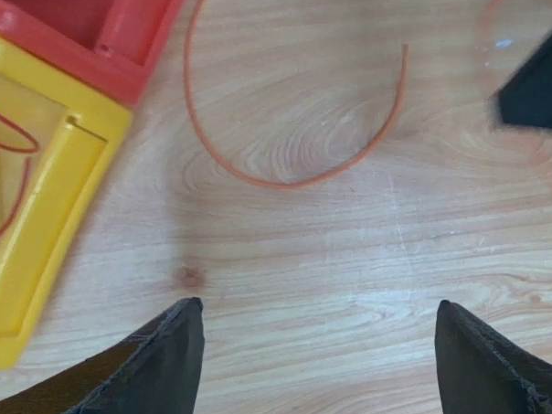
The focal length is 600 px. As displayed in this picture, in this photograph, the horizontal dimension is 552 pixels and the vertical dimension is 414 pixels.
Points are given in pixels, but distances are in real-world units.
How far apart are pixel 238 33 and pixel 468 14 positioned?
0.383 feet

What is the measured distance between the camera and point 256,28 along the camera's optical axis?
0.29 m

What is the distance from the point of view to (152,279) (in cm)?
28.7

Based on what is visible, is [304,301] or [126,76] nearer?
[126,76]

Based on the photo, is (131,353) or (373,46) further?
(373,46)

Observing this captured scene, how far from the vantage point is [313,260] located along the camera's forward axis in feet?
0.97

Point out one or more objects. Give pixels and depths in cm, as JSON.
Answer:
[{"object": "yellow bin", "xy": [25, 258], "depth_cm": 24.0}, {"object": "red bin", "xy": [141, 18], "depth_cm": 24.1}]

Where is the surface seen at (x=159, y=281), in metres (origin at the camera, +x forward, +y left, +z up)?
(0.287, 0.055, -0.036)

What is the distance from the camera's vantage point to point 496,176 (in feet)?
1.00

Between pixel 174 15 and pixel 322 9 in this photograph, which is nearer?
pixel 174 15

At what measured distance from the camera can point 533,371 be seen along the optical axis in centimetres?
9.4

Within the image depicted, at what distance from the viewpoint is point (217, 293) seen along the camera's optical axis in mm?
291

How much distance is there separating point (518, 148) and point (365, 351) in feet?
0.44

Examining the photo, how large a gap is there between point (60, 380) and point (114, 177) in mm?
196

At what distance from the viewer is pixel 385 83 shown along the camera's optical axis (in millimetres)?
295

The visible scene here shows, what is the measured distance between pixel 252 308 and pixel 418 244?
0.09 metres

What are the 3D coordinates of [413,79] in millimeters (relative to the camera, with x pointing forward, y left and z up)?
(297, -70, 64)

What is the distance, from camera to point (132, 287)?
286 mm
